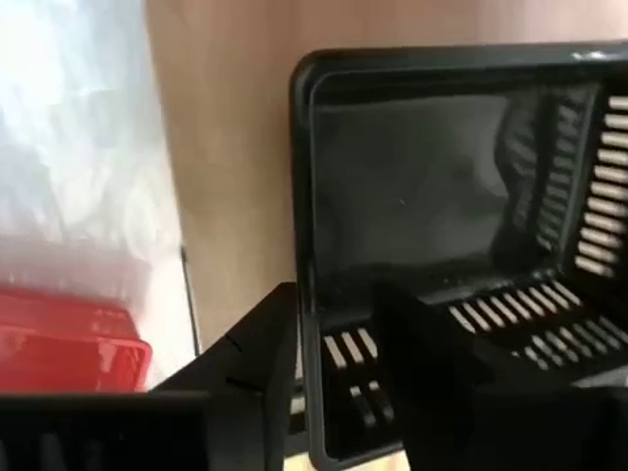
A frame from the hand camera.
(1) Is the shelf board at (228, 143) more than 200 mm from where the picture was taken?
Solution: no
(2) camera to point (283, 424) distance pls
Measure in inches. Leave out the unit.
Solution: 3.2
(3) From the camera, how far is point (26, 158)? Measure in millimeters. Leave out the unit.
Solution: 248
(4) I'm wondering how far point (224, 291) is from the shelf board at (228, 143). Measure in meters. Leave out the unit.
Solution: 0.054
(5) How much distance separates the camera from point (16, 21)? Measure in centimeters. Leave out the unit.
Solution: 22.5
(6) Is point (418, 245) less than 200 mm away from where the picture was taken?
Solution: yes
